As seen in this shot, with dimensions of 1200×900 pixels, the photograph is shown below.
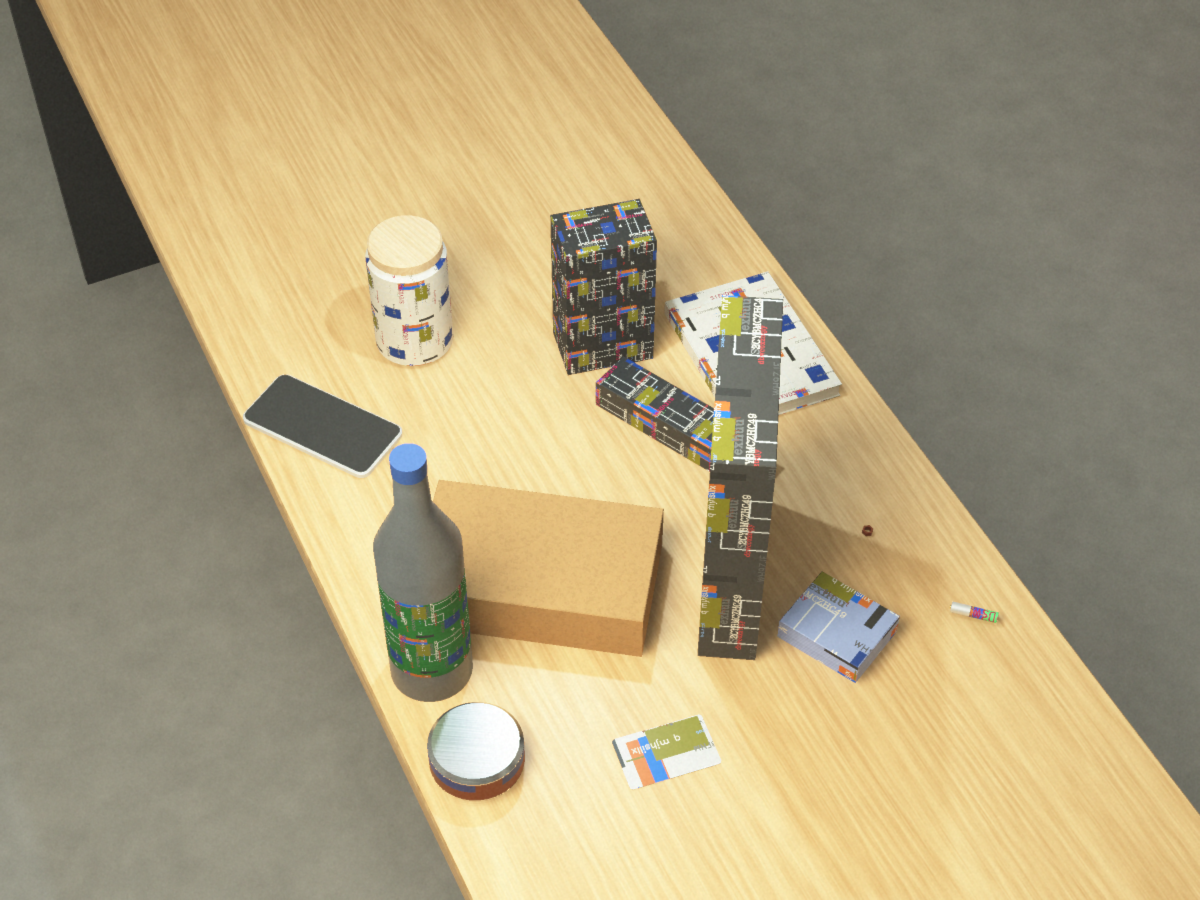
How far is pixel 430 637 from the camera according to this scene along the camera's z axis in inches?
67.80

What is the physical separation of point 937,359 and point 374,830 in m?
1.156

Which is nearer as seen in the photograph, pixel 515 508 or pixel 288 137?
pixel 515 508

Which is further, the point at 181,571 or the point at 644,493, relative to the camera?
the point at 181,571

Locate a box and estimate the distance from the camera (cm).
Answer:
(838, 626), 182.1 cm

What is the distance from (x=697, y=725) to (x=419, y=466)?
0.384m

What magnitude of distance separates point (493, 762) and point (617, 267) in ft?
1.711

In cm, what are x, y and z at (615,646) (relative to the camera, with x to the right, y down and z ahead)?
(1.4, 18.1, 182.4)

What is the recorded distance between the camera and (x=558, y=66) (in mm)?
2381

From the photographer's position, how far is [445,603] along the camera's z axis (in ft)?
5.561

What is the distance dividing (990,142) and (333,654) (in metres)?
1.480

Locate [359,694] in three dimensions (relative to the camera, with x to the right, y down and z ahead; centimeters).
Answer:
(-32.5, 33.0, 267.3)

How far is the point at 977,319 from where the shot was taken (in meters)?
3.127

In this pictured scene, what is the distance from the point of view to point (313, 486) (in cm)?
196.2

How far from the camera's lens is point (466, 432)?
2.008 m

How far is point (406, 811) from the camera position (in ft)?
8.393

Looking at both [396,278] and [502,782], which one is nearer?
[502,782]

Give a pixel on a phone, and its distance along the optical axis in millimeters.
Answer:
[323, 425], 2002 millimeters

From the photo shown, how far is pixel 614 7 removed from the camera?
3637mm
